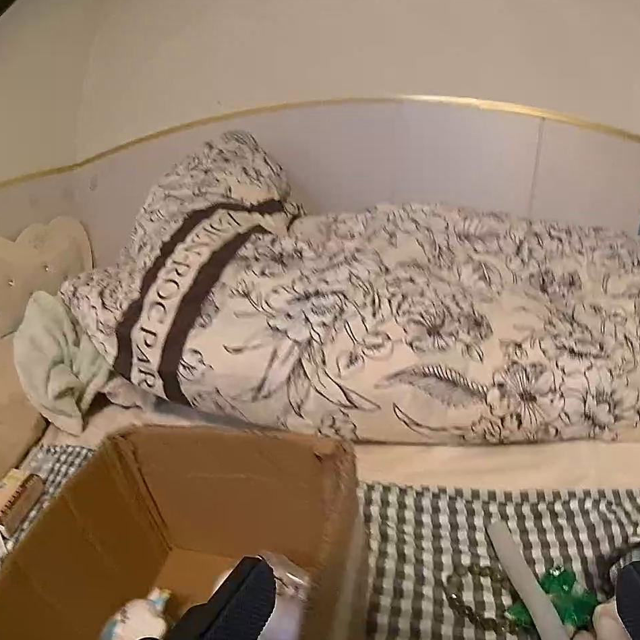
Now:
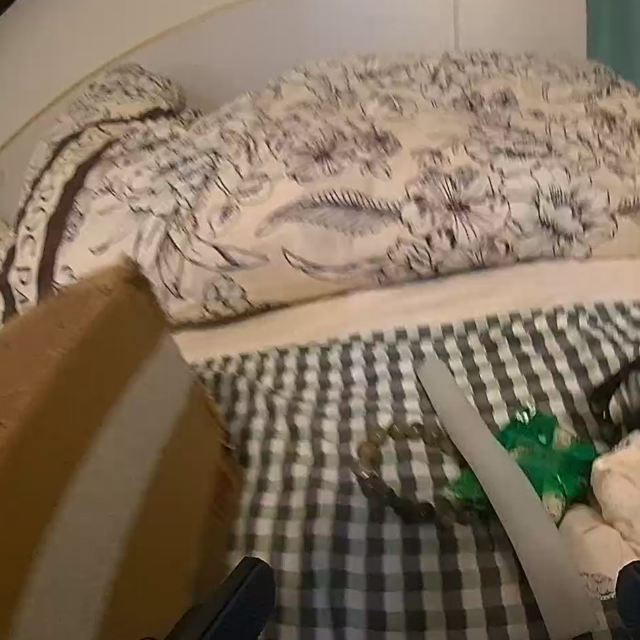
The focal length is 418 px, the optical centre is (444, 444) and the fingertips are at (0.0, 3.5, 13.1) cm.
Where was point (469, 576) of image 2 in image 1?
out of view
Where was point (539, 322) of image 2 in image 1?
[573, 503]
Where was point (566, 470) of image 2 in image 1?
[578, 609]
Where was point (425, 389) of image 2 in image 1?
[491, 540]
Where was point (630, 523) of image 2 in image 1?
out of view
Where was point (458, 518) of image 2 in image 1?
[510, 630]
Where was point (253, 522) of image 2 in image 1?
[374, 614]
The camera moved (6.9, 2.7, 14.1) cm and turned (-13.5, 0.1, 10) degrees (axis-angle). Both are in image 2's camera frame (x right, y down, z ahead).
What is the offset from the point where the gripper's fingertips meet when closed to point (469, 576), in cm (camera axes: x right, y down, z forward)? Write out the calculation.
Match in image 1: out of view, so can't triangulate
Depth ~ 19.8 cm
Right of the camera ~ 1.3 cm
Down from the camera ~ 6.5 cm
Offset = (right, down, depth) - fingertips = (1.3, 6.5, 19.8) - (0.0, 3.5, 13.1) = (1.3, 3.0, 6.7) cm
If I closed now, would that point be between the fingertips? no
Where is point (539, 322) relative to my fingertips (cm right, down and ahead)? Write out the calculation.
Match in image 1: (573, 503)
Lens distortion: too large to triangulate
Depth ~ 30.4 cm
Right of the camera ~ 7.3 cm
Down from the camera ~ -9.4 cm
Offset = (right, down, depth) - fingertips = (7.3, -9.4, 30.4) - (0.0, 3.5, 13.1) = (7.3, -12.9, 17.3) cm
If I closed now, would that point be between the fingertips? no
